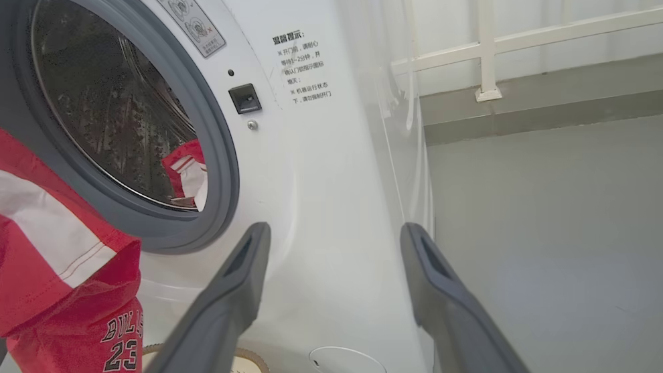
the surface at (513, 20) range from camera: 80.0 centimetres.
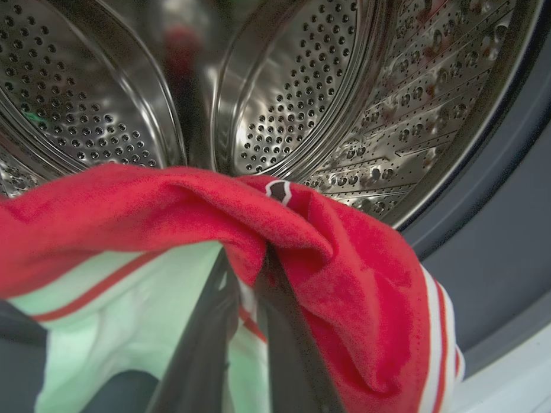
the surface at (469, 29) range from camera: 27.7 centimetres.
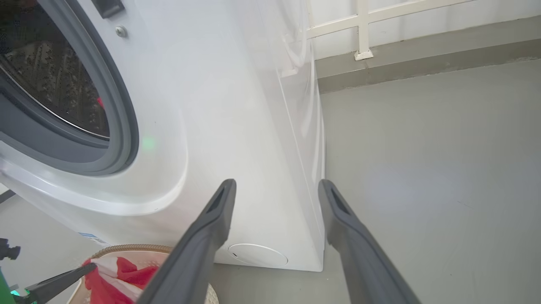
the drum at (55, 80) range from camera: 37.2 centimetres.
